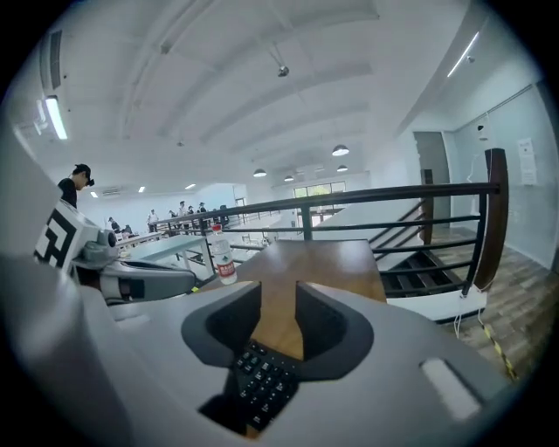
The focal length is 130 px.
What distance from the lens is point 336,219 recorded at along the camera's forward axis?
2.072m

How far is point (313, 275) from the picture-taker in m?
0.452

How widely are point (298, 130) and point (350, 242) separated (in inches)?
183.69

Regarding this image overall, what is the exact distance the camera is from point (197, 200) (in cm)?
504.5

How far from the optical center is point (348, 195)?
0.767 m

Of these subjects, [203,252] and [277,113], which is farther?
[277,113]

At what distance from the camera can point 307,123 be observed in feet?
12.254

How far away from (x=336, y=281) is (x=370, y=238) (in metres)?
1.999

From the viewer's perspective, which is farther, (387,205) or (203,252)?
(387,205)

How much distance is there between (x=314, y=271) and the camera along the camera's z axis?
481mm

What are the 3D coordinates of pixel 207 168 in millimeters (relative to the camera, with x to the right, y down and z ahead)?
(-2707, -1930, 4462)

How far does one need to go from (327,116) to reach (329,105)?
1.635 ft

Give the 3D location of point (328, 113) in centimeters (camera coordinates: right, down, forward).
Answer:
(150.1, -319.8, 326.0)

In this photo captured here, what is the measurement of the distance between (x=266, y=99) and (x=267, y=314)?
156.58 inches

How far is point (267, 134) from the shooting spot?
417.6cm

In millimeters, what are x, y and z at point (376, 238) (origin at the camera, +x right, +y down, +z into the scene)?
(1583, 321, 1881)

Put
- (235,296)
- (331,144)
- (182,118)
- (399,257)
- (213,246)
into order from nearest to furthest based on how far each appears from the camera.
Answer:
1. (235,296)
2. (213,246)
3. (399,257)
4. (182,118)
5. (331,144)

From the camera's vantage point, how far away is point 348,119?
3436mm

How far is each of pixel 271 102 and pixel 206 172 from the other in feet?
10.828

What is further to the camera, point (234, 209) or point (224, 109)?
point (224, 109)

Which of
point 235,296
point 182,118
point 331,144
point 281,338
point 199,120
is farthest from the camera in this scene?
point 331,144

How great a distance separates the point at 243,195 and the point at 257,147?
7.428ft

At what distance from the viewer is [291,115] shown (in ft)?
10.910
